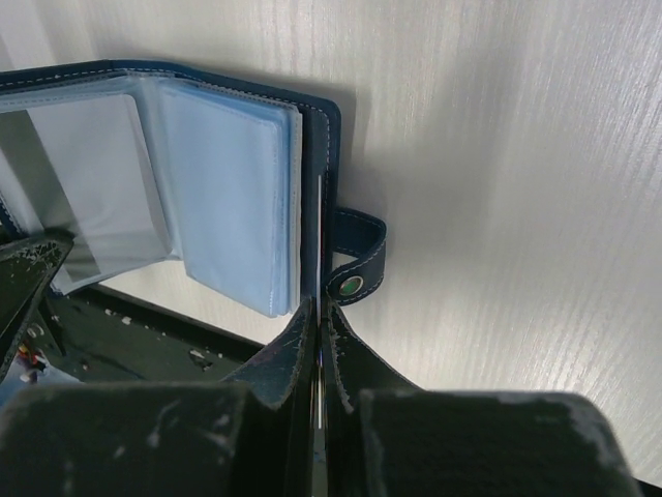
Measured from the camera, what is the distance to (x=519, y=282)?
0.145 metres

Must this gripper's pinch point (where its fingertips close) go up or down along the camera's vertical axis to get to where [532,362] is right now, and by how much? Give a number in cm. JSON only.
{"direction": "down", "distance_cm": 2.4}

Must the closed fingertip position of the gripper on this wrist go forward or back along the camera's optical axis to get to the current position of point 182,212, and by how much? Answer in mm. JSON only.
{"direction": "forward", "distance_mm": 33}

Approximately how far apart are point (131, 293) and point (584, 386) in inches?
10.20

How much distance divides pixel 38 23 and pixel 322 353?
0.200 metres

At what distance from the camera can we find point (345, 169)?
5.98 inches

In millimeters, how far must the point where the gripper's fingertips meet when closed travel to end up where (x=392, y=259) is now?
36

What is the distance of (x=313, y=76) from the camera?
138mm

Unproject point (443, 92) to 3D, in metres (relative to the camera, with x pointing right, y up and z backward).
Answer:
(0.034, 0.049, -0.123)

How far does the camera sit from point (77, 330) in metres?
0.333

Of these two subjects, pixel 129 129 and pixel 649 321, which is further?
pixel 129 129

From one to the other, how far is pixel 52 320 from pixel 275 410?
14.95 inches

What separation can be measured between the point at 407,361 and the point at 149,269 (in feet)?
0.528

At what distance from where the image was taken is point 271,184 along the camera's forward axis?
0.146 m

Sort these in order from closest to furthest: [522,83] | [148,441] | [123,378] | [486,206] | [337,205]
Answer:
[148,441] < [522,83] < [486,206] < [337,205] < [123,378]

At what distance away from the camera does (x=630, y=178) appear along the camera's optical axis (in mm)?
114

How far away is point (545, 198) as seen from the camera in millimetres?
126

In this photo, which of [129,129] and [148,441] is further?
[129,129]

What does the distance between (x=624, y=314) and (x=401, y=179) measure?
8.7 cm

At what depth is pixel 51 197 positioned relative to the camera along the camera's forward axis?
0.164 m

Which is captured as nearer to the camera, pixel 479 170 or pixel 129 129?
pixel 479 170

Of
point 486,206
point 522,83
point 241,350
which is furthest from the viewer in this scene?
point 241,350

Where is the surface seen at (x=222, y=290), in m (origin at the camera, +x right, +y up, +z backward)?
(-0.053, -0.019, -0.198)

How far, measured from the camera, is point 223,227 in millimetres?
172

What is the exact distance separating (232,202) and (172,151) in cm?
3.4

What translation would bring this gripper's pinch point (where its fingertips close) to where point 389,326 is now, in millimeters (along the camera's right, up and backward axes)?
(30, -14, -35)

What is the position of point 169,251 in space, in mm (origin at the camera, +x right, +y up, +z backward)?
(-83, 0, -207)
